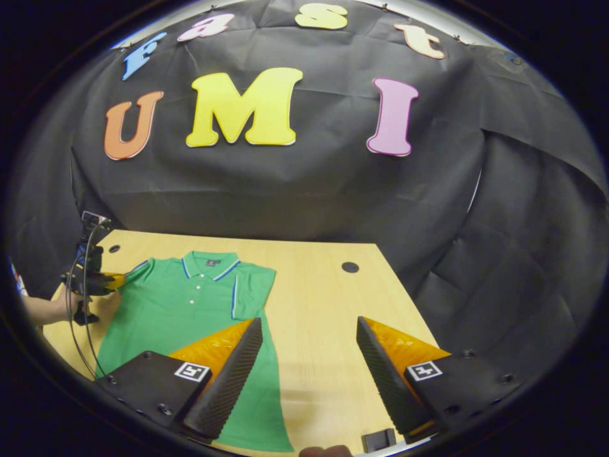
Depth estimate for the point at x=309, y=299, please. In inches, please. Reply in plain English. In camera coordinates, the point at x=309, y=299 has a depth of 17.8 inches.
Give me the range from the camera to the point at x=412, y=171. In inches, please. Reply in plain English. The range from the camera to the point at x=412, y=171 is 22.7 inches.
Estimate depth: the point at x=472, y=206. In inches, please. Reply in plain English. The point at x=472, y=206 sits 23.2 inches from the camera.
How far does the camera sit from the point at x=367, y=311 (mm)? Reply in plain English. Measured from the camera, the point at x=367, y=311 is 417 millimeters away.
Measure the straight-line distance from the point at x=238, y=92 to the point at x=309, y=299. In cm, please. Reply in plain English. The distance of the point at x=238, y=92 from the point at x=309, y=299 is about 68.9 centimeters.
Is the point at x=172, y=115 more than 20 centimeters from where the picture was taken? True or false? true
